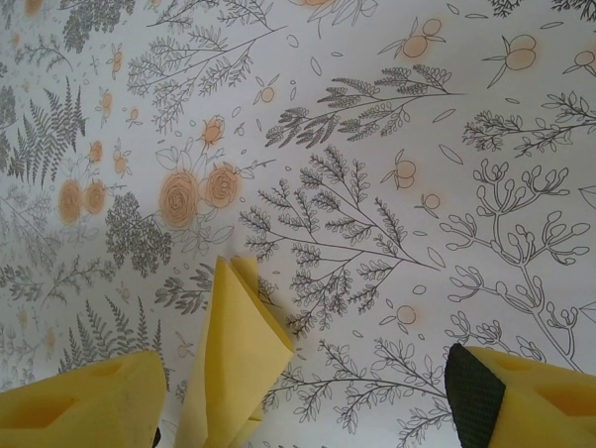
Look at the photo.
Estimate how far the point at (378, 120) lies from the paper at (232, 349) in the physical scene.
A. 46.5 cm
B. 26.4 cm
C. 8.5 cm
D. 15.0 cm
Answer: D
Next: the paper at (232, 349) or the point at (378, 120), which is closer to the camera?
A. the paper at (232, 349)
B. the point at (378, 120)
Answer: B
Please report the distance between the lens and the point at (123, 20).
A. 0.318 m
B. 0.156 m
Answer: A
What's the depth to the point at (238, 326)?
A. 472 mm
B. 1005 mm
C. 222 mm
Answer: C
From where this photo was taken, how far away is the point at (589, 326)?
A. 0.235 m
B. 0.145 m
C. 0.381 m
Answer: B
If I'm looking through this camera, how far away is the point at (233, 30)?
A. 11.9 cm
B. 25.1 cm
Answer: B
